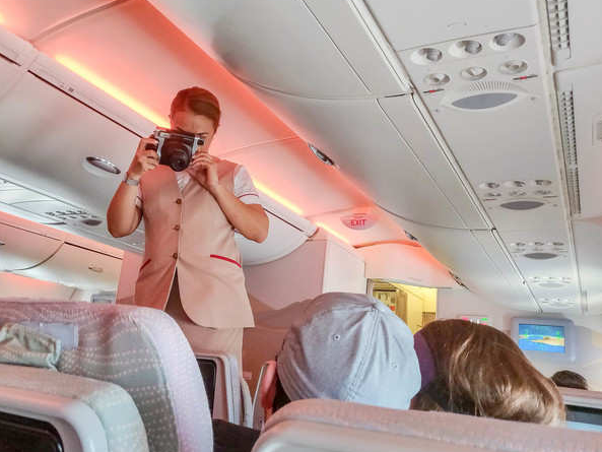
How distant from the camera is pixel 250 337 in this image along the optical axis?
678 centimetres

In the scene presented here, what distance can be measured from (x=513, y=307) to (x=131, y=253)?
6228mm

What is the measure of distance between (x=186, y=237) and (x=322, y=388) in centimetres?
117

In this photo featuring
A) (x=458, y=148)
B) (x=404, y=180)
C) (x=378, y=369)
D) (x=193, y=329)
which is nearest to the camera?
(x=378, y=369)

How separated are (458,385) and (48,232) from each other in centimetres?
609

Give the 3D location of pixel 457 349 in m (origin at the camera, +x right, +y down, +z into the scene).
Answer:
(0.34, 0.27, 1.22)

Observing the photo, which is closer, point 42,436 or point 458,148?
point 42,436

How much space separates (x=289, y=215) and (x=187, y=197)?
3580 mm

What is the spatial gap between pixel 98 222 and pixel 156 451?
4.53m

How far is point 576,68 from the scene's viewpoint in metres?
2.36

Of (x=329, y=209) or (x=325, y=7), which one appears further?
(x=329, y=209)

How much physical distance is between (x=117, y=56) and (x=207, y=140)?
1.61 m

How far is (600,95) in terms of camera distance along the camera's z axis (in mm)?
2569

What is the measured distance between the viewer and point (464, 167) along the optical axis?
3564mm

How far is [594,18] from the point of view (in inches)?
78.6

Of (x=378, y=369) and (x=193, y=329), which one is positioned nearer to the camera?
(x=378, y=369)

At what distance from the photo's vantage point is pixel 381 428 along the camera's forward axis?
0.58m

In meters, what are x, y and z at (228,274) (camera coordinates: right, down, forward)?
(-0.27, 0.18, 2.09)

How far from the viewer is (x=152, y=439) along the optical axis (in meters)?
0.86

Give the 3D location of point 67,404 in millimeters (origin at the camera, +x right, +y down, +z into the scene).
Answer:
(-312, 239, 730)

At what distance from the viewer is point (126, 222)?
2.09m

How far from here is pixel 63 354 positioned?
92cm

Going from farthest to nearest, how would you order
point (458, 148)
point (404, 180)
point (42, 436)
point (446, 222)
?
point (446, 222) → point (404, 180) → point (458, 148) → point (42, 436)
